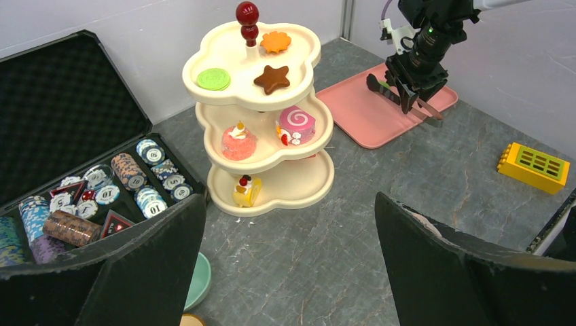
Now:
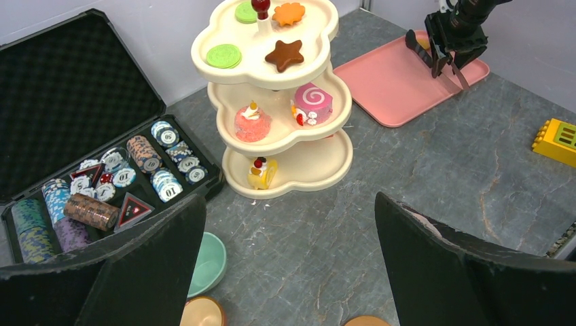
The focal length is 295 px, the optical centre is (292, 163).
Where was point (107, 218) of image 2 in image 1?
[89, 235]
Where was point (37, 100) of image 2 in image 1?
[20, 116]
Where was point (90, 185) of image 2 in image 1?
[71, 202]
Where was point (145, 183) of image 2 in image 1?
[128, 201]
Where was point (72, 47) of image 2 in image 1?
[61, 65]
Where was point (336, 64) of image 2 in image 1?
[318, 88]
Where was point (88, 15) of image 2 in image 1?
[79, 36]
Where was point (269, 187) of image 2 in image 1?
[253, 205]
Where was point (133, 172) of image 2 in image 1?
[117, 189]
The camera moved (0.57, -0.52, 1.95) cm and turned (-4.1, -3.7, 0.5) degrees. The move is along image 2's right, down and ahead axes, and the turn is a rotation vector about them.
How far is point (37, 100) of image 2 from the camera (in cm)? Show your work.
Same point in image 1: (20, 116)
Lens distortion: small
Without the rotation = (20, 116) rotated by (4.1, 3.7, -0.5) degrees = (50, 99)
Shift in x = 50 - 37 = 13 px
Pixels from centre = 50 - 292 = -242 px
Depth = (focal length × move right - pixels from centre × move ahead) / shift = (295 × 0.57 - (-242) × 1.95) / 13 = (168.15 - (-471.9)) / 13 = 640.05 / 13 = 49.2 cm
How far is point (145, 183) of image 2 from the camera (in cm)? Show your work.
Same point in image 1: (128, 201)
Lens distortion: small
Without the rotation = (128, 201) rotated by (4.1, 3.7, -0.5) degrees = (153, 180)
Shift in x = 153 - 145 = 8 px, too small to triangulate
Estimated depth ≈ 50.8 cm
